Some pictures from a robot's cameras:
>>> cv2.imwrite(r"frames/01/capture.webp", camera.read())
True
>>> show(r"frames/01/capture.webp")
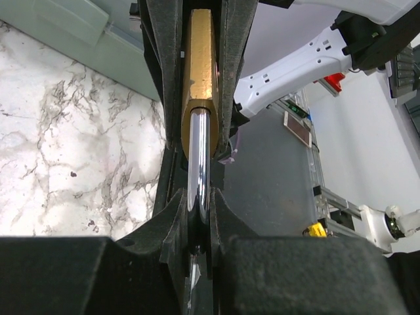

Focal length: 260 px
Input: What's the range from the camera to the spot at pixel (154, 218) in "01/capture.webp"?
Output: 95 millimeters
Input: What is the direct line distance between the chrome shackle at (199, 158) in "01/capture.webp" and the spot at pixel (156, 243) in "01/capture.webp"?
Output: 43 millimeters
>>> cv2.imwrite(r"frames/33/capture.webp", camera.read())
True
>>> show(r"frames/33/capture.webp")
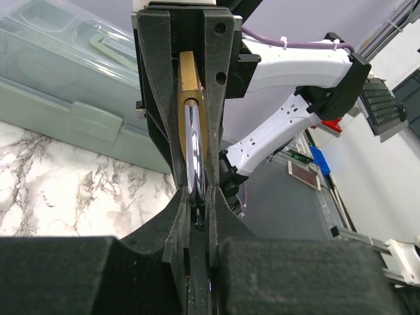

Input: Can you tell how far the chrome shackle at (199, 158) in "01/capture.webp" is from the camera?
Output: 104 millimeters
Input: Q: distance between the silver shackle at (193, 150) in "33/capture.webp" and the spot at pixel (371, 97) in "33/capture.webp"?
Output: 719 millimeters
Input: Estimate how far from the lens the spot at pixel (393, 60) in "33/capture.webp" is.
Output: 2403 millimeters
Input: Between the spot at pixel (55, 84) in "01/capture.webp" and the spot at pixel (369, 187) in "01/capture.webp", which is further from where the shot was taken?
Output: The spot at pixel (369, 187) in "01/capture.webp"
